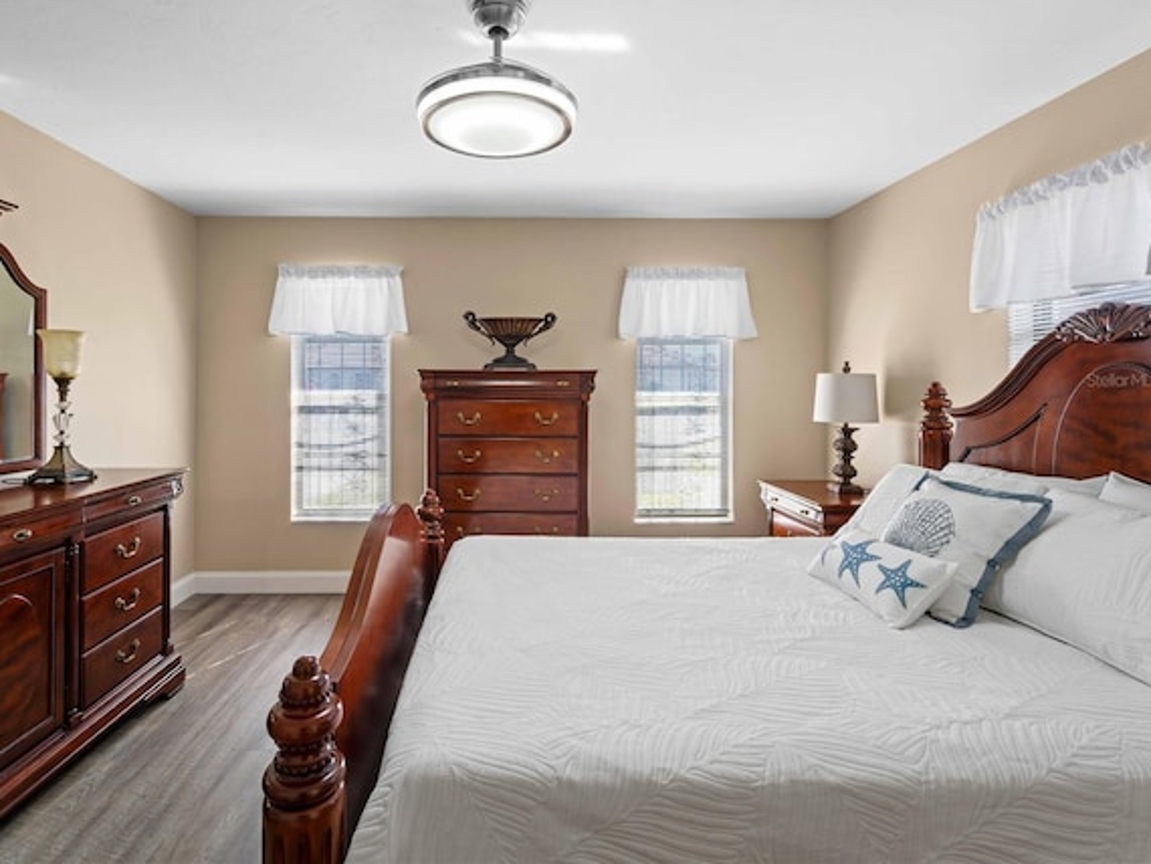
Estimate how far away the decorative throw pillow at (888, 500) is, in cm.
241.0
